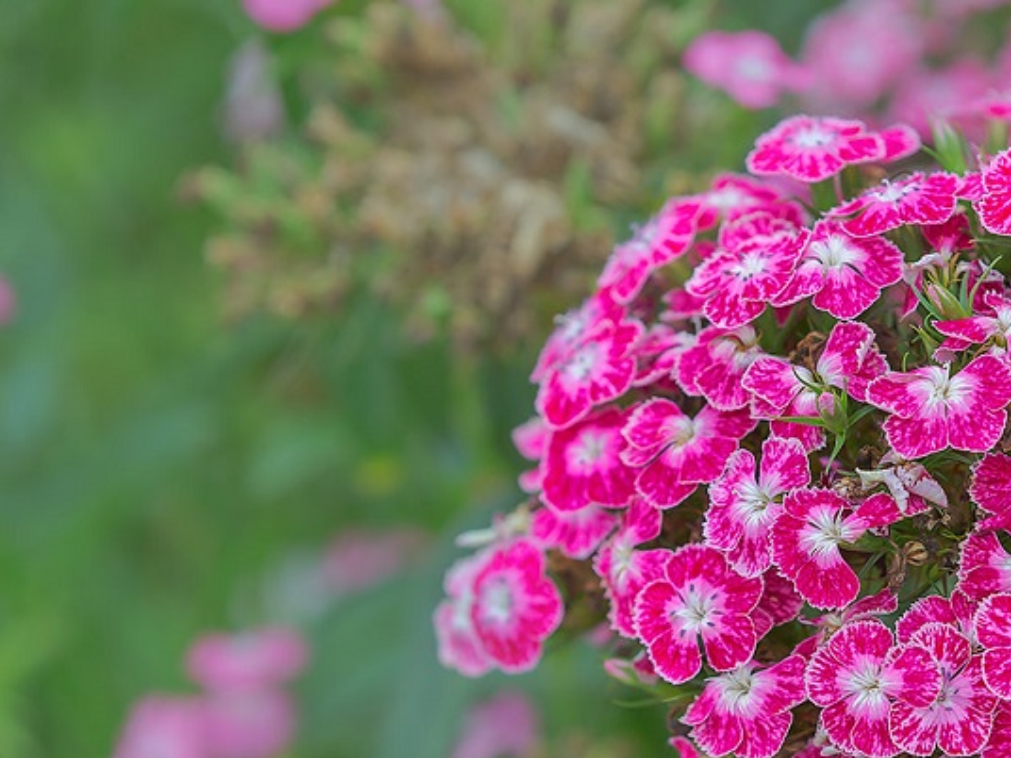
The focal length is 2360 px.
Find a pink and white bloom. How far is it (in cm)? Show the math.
Position in the image: (815, 148)
Edge pixels: (749, 155), (915, 140)
Size in pixels = √((915 - 749)² + (155 - 140)²) = 167 px
True size ≈ 1.9 cm
Depth = focal length · true size / size in pixels = 2360 · 1.9 / 167 = 26.9 cm
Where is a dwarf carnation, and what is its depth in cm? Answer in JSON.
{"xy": [911, 491], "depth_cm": 24.2}
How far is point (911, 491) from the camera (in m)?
0.242
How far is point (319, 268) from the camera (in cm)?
35.6
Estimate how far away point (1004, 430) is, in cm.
24.1
